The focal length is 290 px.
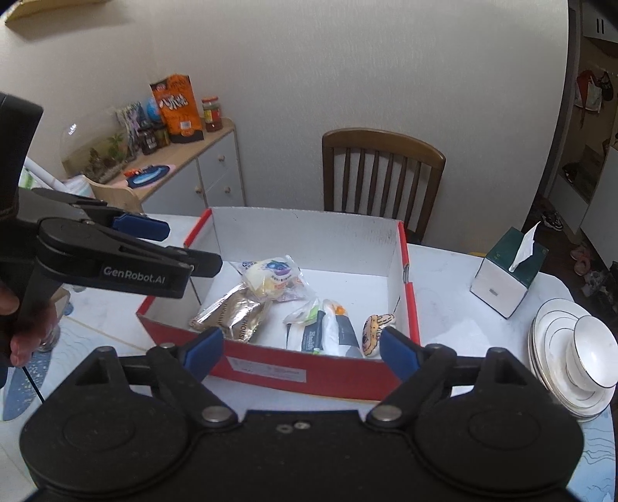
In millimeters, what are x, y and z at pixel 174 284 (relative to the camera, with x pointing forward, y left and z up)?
(144, 70, -11)

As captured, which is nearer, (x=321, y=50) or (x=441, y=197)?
(x=321, y=50)

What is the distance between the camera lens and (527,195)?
0.920 meters

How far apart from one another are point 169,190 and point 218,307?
509 mm

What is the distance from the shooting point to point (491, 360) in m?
0.074

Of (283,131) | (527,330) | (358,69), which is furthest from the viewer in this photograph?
(283,131)

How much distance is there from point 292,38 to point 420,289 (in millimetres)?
916

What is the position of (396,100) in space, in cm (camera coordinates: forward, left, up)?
(85.4, -32.4, 56.9)

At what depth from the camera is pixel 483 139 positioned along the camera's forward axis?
0.847 meters

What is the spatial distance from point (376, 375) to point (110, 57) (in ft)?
3.854

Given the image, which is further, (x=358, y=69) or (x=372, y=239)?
(x=358, y=69)

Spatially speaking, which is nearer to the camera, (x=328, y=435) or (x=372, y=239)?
(x=328, y=435)

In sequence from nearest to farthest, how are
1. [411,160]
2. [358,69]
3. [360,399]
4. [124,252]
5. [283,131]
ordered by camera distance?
[124,252] < [360,399] < [358,69] < [411,160] < [283,131]

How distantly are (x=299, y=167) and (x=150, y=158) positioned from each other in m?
0.583

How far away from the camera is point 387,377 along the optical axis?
0.799 ft

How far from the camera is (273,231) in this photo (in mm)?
418

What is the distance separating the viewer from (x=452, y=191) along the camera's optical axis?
1.027m

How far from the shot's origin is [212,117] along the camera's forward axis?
0.952 meters

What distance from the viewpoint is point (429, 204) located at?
3.147 feet

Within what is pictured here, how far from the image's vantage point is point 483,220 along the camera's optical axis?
1064 millimetres

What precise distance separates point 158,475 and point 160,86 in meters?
1.092

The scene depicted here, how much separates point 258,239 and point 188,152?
596mm

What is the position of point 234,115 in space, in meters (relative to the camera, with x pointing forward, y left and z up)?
(1.015, 0.274, 0.590)
